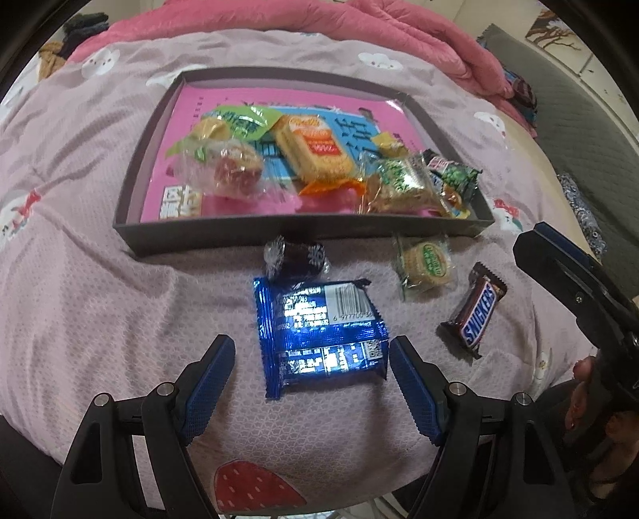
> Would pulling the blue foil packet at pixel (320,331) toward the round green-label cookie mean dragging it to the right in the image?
yes
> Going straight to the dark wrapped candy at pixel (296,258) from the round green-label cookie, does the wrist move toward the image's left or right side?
left
